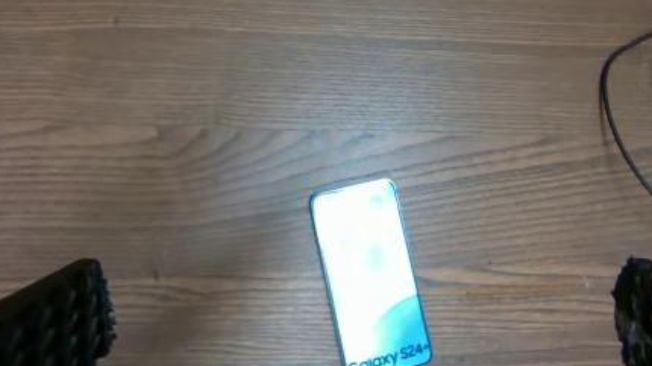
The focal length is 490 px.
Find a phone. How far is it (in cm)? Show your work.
Pixel: (357, 216)
Edge pixels: (329, 289), (413, 272)
Span in pixels = √((413 − 329)² + (289 − 272)²) = 86 px
True span ≈ 7.4 cm
Distance from the camera = focal length × true span / span in pixels = 490 × 7.4 / 86 = 42.2 cm
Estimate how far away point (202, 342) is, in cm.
39.3
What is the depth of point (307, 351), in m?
0.406
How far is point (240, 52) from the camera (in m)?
0.444
